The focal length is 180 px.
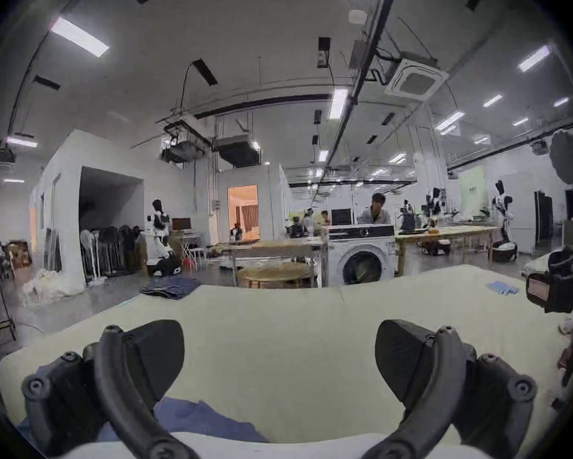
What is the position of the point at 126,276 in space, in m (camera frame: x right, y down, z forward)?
(-3.417, 1.003, 2.856)

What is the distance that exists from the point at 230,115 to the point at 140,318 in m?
7.349

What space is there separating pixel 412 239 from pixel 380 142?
9403 mm

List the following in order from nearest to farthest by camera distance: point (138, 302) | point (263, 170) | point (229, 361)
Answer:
point (229, 361) < point (138, 302) < point (263, 170)

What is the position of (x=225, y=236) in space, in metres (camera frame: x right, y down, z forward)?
(-2.191, 0.241, 6.371)

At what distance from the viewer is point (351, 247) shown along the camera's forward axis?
1395mm

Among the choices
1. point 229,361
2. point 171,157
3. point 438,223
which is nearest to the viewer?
point 229,361

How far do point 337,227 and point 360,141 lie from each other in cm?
920.8

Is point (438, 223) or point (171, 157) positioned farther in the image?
point (171, 157)

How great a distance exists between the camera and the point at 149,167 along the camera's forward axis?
399.5 centimetres

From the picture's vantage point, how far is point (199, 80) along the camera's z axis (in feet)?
11.851

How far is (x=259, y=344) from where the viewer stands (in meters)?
0.448

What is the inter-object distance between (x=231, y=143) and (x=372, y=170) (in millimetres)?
7097

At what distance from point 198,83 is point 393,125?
806.7 cm

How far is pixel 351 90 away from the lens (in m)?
3.441

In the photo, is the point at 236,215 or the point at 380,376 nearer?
the point at 380,376

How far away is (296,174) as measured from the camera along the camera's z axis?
28.742 ft

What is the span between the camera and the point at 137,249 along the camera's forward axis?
3.490 m

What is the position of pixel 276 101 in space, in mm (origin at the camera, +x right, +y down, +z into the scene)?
(-193, -2865, 3508)

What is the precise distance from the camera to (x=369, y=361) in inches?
13.47

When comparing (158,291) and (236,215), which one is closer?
(158,291)

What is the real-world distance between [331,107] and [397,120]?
5.168 m

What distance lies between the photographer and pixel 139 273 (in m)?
3.192
